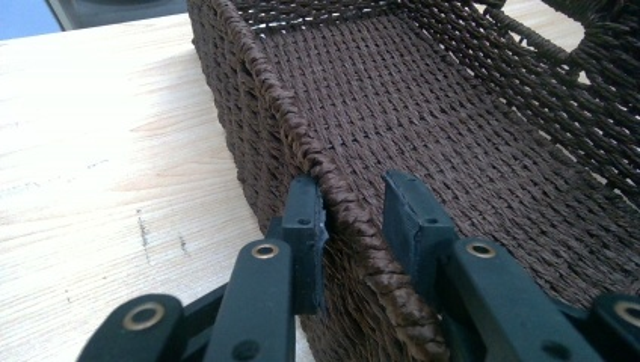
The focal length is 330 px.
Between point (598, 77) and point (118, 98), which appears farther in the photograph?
point (118, 98)

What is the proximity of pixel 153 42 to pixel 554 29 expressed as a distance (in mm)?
523

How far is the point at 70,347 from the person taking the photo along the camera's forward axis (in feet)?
0.536

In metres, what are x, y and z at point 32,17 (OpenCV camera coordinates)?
(-0.964, -0.549, 1.092)

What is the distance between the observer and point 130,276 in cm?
18.8

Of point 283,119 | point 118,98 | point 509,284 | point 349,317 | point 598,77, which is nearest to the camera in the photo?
point 509,284

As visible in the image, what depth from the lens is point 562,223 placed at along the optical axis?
218 millimetres

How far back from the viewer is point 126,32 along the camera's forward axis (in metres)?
0.352

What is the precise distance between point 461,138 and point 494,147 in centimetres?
2.6

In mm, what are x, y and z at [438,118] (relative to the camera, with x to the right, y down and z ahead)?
(99, -53, 274)

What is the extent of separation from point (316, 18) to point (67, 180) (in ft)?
0.868

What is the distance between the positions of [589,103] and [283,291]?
0.282m

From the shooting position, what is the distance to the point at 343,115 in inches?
10.53

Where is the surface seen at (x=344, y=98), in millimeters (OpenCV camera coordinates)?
(21, -70, 280)

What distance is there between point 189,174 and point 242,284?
7.72 inches

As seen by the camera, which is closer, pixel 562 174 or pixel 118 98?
pixel 562 174

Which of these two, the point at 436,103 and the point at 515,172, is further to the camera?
the point at 436,103

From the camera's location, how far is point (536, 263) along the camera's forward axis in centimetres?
19.9

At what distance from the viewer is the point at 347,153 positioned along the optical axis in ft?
0.795

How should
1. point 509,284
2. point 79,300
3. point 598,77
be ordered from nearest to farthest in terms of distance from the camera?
1. point 509,284
2. point 79,300
3. point 598,77

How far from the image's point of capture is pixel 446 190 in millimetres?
229

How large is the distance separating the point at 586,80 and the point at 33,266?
1.280 feet

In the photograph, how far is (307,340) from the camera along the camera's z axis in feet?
0.562
